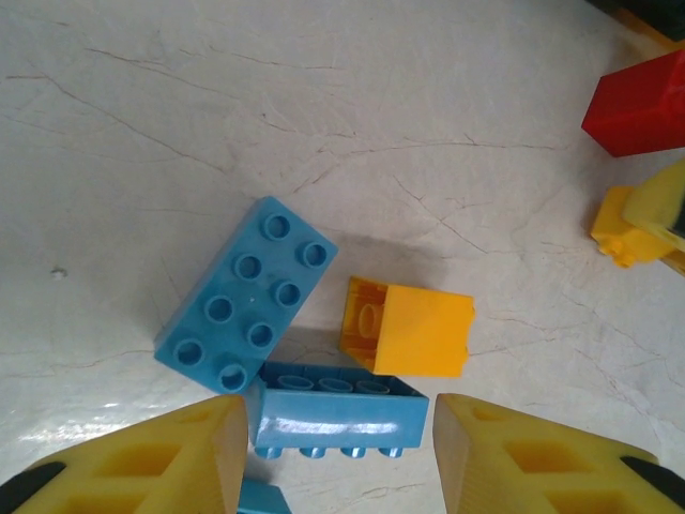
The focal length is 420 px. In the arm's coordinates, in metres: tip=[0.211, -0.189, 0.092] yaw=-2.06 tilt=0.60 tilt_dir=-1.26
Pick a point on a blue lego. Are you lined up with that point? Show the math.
Blue lego: pixel (337, 409)
Where the gripper would land if it went straight down: (269, 357)
Offset right in the picture ≈ 0.020 m
Offset up in the picture ≈ -0.018 m
Picture right, in the arm's axes = (cos(yaw), sin(yaw)) = (cos(-2.06), sin(-2.06)) = (-0.470, -0.883)
Picture up, in the arm's axes = (-sin(yaw), cos(yaw)) = (0.883, -0.470)
Move = offset right · picture right + offset up · picture up = 0.020 · (-0.470, -0.883) + (-0.018) · (0.883, -0.470) = (-0.025, -0.009) m
Target = tip + move = (0.211, -0.189) + (-0.025, -0.009) = (0.186, -0.198) m
Length of the move = √((-0.025)² + (-0.009)²) = 0.027 m
Lined up (within 0.02 m)? 0.027 ≥ 0.02, so no
